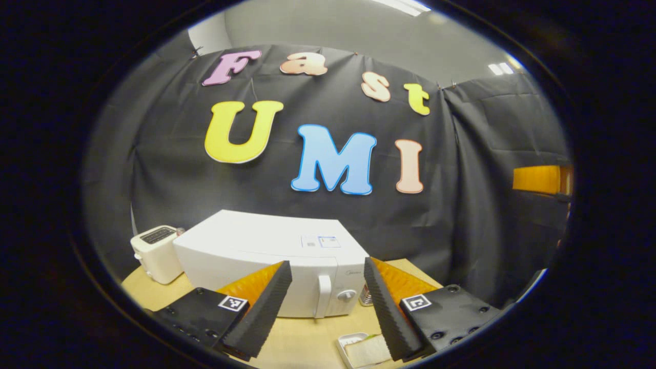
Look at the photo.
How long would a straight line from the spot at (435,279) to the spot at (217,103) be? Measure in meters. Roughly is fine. Just about 1.62 meters.
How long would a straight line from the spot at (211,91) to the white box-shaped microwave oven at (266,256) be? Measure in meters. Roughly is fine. Just about 0.88 meters.
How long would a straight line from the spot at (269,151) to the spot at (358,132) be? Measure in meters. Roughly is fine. Just about 0.41 meters.
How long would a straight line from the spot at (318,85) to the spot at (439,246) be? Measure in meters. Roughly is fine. Just about 1.18 meters.
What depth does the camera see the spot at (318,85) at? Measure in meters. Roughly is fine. 0.65 meters or so.
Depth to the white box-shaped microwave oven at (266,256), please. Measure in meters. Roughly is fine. 0.27 meters or so.
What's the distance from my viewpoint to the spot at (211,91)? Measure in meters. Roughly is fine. It's 0.52 meters away.
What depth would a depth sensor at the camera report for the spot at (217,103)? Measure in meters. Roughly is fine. Looks like 0.54 meters.
